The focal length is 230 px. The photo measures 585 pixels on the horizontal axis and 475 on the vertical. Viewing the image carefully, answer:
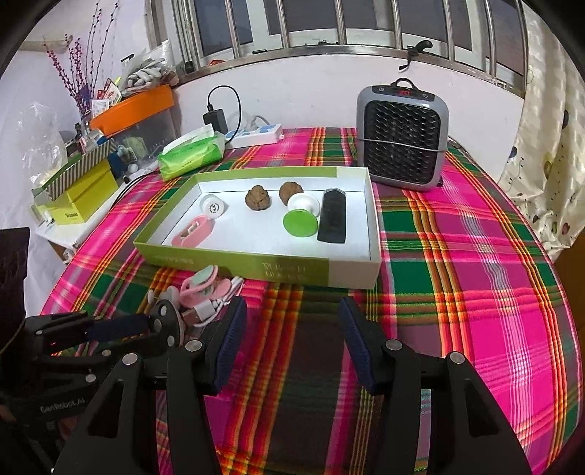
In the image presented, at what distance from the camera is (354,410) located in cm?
10.9

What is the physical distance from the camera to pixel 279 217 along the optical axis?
0.249m

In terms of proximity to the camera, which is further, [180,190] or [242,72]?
[242,72]

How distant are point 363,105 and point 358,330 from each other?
0.816ft

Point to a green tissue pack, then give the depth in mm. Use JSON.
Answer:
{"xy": [192, 152], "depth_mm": 385}

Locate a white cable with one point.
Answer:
(208, 309)

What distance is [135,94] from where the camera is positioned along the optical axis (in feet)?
1.215

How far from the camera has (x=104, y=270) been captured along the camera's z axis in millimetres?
230

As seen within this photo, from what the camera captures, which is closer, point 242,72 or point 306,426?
point 306,426

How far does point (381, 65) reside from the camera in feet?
1.214

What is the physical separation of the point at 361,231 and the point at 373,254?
0.051 meters

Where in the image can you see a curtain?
[548,164]

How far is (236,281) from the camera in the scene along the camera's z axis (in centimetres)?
18.0

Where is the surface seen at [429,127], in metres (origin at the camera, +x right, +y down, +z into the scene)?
(0.156, -0.133, 0.193)

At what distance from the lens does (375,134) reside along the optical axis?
0.764 ft

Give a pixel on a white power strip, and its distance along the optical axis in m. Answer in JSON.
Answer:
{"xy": [256, 135], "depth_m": 0.435}

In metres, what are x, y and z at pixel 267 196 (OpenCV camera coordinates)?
(-0.028, -0.056, 0.255)

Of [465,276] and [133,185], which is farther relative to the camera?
[133,185]

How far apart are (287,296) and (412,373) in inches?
5.04

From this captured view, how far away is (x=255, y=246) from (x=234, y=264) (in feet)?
0.153

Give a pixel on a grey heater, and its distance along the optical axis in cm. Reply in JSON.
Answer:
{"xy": [402, 143], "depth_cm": 22.2}

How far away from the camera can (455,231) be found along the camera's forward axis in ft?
0.667
